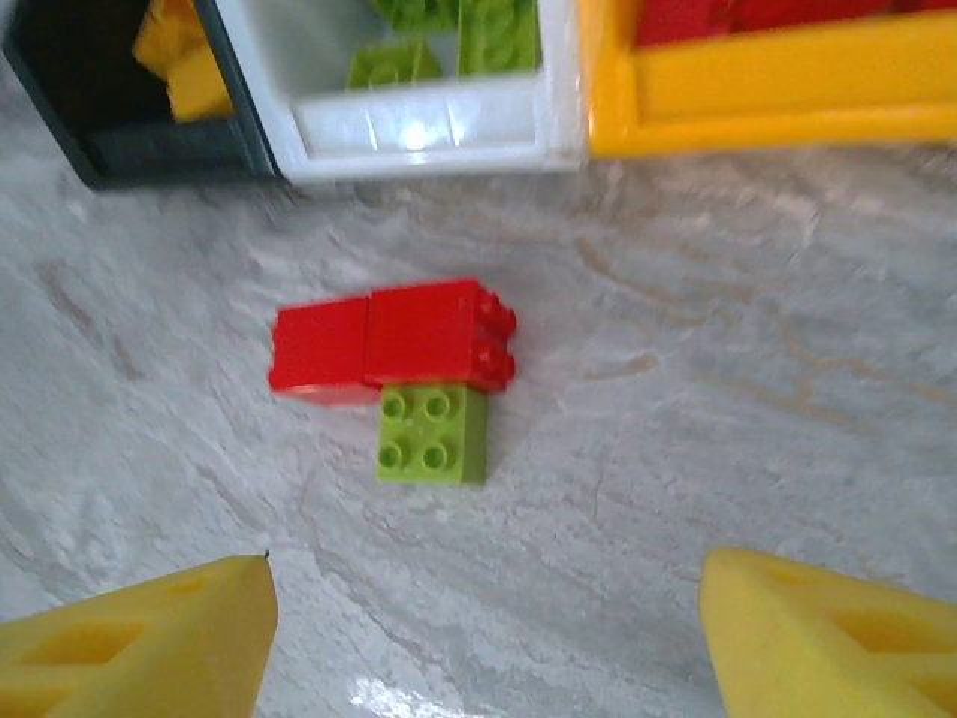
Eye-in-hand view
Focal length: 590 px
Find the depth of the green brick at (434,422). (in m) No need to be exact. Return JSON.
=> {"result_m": 0.19}
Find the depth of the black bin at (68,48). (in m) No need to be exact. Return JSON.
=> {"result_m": 0.26}
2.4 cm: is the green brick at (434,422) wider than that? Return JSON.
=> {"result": true}
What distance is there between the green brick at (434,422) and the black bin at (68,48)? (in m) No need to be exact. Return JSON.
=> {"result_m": 0.24}
